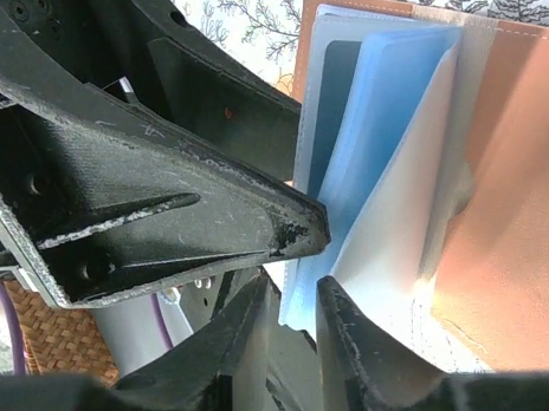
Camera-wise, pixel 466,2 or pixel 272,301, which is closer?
Pixel 466,2.
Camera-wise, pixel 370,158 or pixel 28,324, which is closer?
Pixel 370,158.
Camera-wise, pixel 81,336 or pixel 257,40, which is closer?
Pixel 257,40.
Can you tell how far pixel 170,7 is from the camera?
Approx. 185mm.
